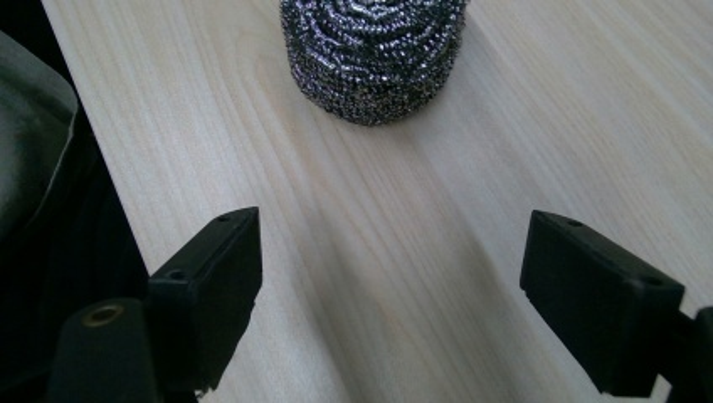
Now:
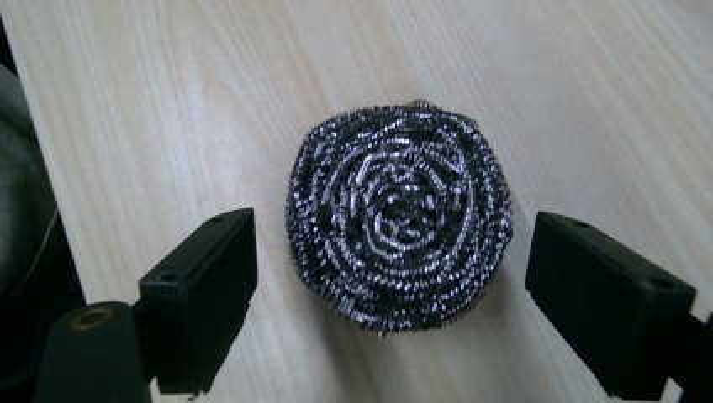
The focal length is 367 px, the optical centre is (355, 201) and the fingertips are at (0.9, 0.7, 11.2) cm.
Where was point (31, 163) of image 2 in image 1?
[34, 118]
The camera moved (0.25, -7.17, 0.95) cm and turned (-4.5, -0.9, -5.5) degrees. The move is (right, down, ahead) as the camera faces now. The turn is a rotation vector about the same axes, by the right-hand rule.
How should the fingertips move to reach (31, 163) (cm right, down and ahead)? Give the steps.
In image 1: (34, 118)
Lens distortion: small
With the camera's turn undone = (34, 118) rotated by (4.5, 0.9, 5.5) degrees = (47, 58)
Disparity in y = 58 - 163 = -105 px
Pixels from centre = 58 - 201 = -143 px
Depth = (focal length * move down - pixels from centre * move ahead) / disparity = (367 * (-7.17) - (-143) * 0.95) / (-105) = (-2631.39 - (-135.85)) / (-105) = -2495.54 / (-105) = 23.8 cm
Right of the camera ≈ -21.3 cm
Down from the camera ≈ -2.4 cm
From the fingertips = (right, down, depth) - fingertips = (-21.3, -2.4, 23.8) - (0.9, 0.7, 11.2) = (-22.2, -3.1, 12.6) cm
Between the fingers? no
